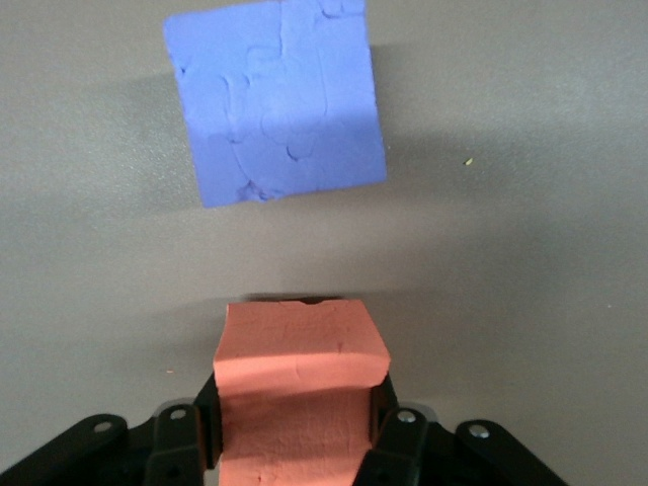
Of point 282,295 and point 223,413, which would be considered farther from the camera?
point 282,295

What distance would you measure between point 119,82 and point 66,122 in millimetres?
31

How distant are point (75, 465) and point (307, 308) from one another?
104 mm

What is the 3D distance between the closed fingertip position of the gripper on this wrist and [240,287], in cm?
6.2

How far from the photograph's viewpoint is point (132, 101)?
17.5cm

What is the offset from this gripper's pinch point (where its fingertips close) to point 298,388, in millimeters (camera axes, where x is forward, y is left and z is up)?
(-25, 0, 12)

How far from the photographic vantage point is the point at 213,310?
19.8cm

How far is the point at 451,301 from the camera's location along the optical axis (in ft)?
0.66

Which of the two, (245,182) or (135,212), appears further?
(135,212)

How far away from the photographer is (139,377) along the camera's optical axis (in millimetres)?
204

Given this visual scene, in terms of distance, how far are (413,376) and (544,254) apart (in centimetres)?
9.3

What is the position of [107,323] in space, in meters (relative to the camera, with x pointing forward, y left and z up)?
(0.197, 0.111, -0.039)

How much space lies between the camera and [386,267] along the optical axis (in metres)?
0.20

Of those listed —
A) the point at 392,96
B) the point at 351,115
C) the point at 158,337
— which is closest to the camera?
the point at 351,115

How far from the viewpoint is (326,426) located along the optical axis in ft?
0.47

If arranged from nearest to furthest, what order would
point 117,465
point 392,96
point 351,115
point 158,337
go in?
point 117,465 → point 351,115 → point 392,96 → point 158,337

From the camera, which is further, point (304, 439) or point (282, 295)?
point (282, 295)

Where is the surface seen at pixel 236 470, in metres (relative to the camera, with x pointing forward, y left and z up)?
(0.141, 0.033, -0.081)

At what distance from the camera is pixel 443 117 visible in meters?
0.18

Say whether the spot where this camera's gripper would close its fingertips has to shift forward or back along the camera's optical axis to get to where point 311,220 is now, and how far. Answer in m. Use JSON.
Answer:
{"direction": "forward", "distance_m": 0.026}

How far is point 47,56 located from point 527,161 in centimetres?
22.3

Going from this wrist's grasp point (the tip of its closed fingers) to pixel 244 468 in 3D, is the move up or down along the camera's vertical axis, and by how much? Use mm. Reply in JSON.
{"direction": "down", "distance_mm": 18}

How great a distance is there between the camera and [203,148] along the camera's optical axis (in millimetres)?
125

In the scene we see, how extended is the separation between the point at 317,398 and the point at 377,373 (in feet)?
0.08

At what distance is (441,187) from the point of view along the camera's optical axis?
0.622ft

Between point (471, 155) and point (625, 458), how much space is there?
201 mm

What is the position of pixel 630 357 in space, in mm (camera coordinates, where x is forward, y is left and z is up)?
(214, -167, -61)
